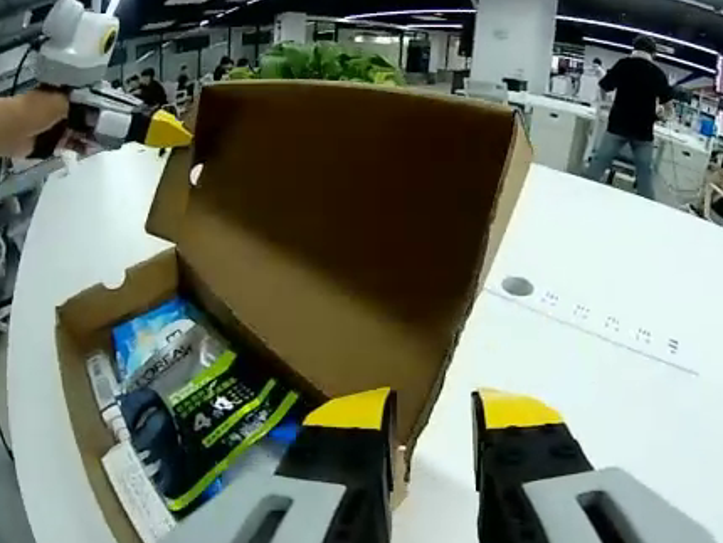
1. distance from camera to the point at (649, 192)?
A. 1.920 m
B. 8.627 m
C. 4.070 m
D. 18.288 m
A. 1.920 m
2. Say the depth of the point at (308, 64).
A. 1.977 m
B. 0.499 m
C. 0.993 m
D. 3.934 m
B. 0.499 m
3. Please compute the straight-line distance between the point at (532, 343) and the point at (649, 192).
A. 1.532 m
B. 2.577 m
B. 2.577 m
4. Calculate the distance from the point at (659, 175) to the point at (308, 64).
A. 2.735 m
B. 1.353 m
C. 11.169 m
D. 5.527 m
A. 2.735 m
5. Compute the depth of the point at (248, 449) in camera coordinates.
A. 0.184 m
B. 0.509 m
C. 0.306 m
A. 0.184 m
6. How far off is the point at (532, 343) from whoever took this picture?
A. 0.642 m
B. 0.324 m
B. 0.324 m
